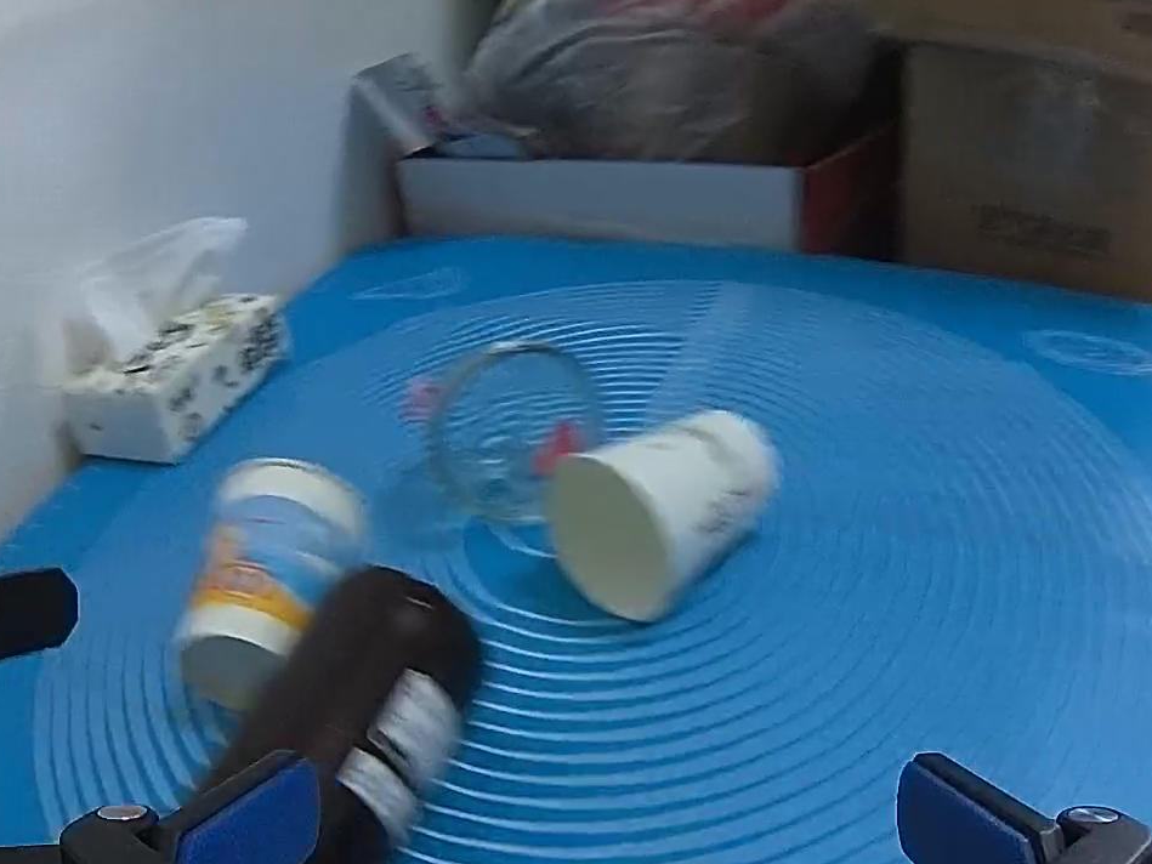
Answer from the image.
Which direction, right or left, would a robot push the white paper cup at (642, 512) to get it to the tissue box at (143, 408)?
Left.
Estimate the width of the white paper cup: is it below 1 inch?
No.
